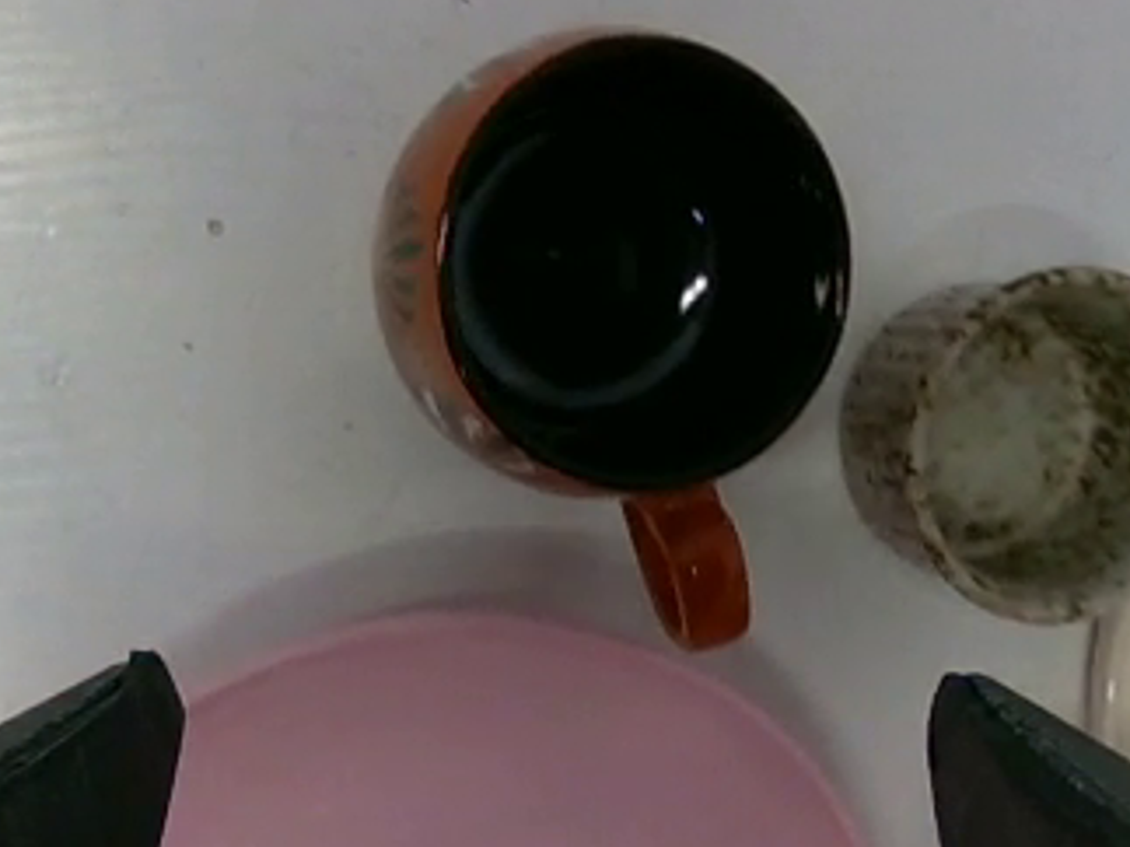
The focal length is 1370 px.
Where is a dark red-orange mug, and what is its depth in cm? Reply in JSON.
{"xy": [613, 236], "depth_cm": 26.1}
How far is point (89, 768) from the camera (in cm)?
12.5
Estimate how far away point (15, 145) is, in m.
0.24
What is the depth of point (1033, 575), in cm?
29.3
